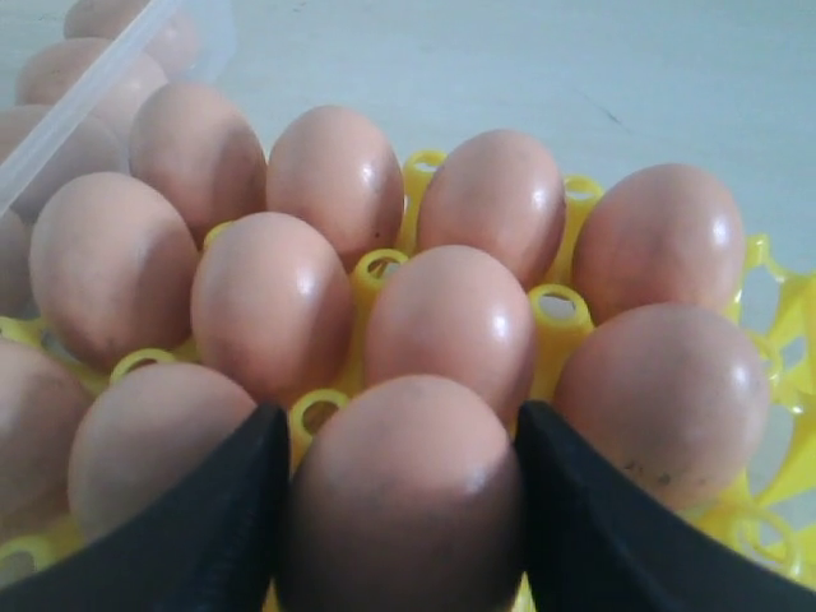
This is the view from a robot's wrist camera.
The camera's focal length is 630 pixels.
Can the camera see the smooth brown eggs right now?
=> yes
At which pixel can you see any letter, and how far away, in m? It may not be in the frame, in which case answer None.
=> None
